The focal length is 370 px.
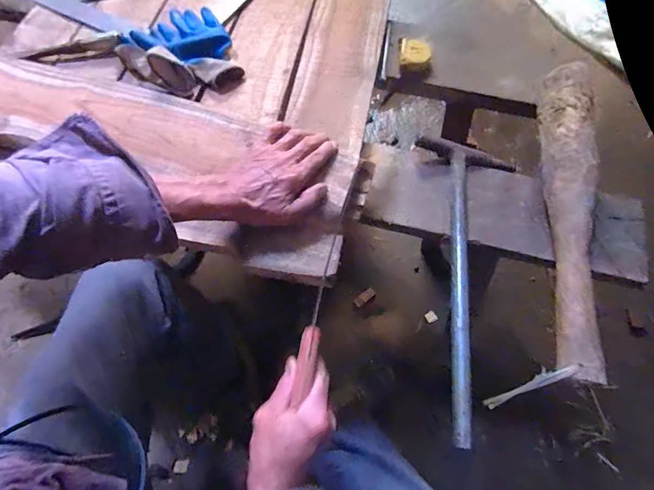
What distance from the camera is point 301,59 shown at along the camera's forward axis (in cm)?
61.9

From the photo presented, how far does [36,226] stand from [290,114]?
0.38m

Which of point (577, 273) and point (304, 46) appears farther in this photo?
point (304, 46)

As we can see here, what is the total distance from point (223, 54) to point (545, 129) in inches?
20.66

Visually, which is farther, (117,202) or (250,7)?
(250,7)

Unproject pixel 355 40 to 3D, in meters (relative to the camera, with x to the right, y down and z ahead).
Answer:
(0.049, -0.355, 0.633)

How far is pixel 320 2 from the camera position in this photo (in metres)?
0.68

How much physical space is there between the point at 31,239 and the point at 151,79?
1.265 ft

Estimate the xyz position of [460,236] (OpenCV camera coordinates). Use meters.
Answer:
(0.183, -0.012, 0.501)

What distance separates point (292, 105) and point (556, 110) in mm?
397

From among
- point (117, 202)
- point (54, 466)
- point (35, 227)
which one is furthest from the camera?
point (54, 466)

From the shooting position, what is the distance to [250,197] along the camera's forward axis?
43.9cm

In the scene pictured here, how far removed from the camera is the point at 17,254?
0.28m

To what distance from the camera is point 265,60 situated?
2.025 ft

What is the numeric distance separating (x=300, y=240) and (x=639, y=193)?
0.48m

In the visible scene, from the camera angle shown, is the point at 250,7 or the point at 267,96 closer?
the point at 267,96

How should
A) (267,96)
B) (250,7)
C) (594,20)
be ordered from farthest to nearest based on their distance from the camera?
(594,20)
(250,7)
(267,96)

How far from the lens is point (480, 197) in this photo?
0.54m

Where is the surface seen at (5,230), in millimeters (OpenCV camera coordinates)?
(-239, -11, 273)

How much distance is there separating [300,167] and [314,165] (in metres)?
0.02

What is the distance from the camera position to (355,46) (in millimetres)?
628

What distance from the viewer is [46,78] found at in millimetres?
568

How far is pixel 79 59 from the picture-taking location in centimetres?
62.4
